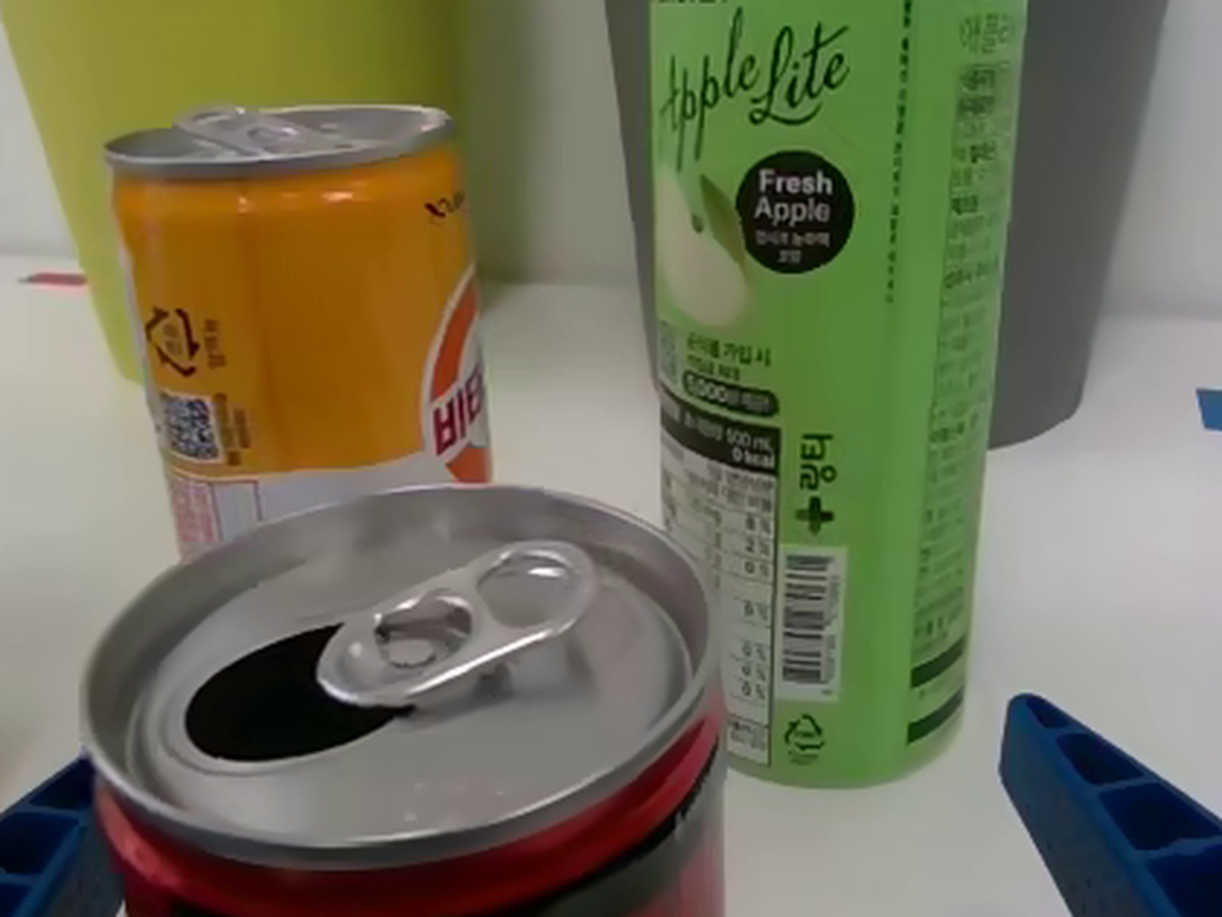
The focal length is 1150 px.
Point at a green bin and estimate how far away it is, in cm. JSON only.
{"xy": [216, 1], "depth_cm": 38.2}
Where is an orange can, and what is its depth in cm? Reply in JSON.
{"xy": [298, 324], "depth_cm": 15.7}
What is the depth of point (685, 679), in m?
0.089
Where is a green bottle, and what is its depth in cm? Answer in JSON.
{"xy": [827, 234], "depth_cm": 18.2}
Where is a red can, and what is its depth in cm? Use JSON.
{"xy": [417, 900], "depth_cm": 7.5}
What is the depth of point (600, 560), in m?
0.107
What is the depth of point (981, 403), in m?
0.206
